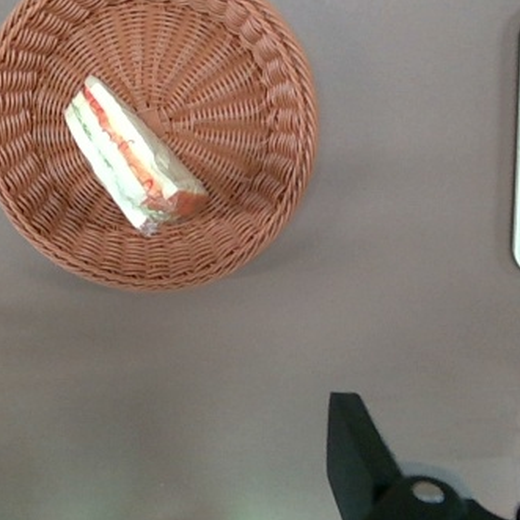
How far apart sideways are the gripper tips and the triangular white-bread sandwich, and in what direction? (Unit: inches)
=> 1.0 in to the left
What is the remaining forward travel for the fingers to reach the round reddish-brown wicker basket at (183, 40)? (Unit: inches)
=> About 16.2 in
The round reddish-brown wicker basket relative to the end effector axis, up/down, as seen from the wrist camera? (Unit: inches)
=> 5.3 in up
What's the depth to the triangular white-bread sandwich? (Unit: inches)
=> About 18.7 in
